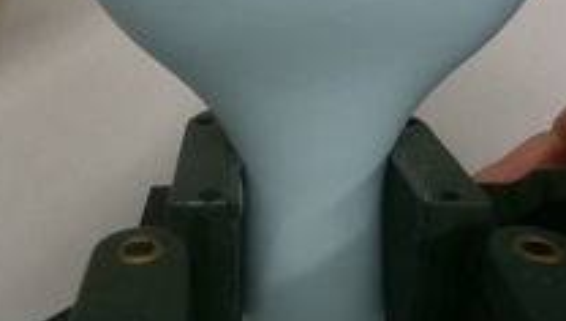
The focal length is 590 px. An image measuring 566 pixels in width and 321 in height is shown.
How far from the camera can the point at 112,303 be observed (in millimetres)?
62

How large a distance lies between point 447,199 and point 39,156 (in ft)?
0.459

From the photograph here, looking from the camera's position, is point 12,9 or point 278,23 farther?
point 12,9

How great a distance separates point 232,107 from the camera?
8.7cm

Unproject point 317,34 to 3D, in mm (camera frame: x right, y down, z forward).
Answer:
(5, -17, 79)

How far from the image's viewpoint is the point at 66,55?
0.648ft

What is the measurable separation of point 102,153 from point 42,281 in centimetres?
4.3

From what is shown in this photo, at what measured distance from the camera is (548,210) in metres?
0.115

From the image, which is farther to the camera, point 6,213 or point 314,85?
point 6,213

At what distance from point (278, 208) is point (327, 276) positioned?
1.2 centimetres

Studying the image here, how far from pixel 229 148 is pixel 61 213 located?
9.9 centimetres

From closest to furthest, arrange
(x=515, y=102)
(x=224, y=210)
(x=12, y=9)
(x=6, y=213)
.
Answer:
(x=224, y=210), (x=6, y=213), (x=12, y=9), (x=515, y=102)

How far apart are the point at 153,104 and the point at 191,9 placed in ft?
0.400

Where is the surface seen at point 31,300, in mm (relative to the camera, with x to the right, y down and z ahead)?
(-69, 38, 160)

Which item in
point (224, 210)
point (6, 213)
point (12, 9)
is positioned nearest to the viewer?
point (224, 210)

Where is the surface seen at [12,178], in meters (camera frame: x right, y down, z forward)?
(-0.081, 0.005, 0.174)

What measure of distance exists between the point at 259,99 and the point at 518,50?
191 mm

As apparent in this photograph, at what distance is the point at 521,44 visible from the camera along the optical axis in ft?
0.806

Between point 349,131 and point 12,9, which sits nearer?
point 349,131

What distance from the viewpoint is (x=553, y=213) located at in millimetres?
115

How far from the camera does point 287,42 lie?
0.080 meters

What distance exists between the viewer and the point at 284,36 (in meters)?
0.080

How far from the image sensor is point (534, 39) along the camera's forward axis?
0.248 meters
